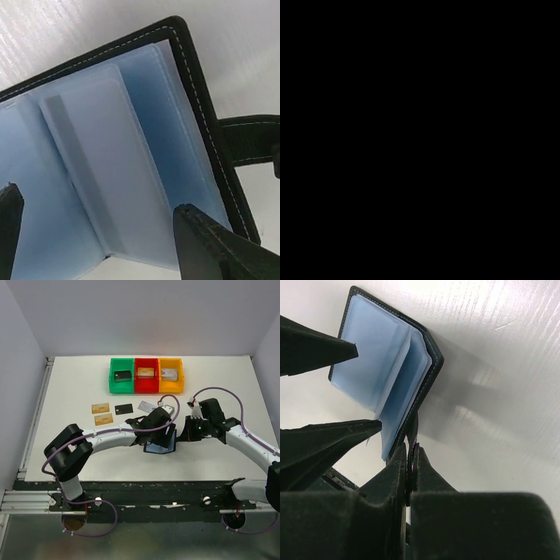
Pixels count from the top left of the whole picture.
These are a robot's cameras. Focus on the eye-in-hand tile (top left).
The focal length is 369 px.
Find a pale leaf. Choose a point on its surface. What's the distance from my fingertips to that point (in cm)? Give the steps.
Where the fingertips would meet: at (94, 212), depth ≈ 14.9 cm
Pale leaf: at (99, 162), depth ≈ 16.2 cm
Ahead = object depth − fingertip depth = 16.2 − 14.9 = 1.3 cm
Right of the fingertips ≈ 0.1 cm
Down from the fingertips ≈ -2.1 cm
Straight-line distance = √(ahead² + right² + down²) = √(1.3² + 0.1² + (-2.1)²) = 2.5 cm
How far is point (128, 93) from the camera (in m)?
0.142
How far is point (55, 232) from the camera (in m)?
0.180
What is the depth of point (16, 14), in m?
0.167
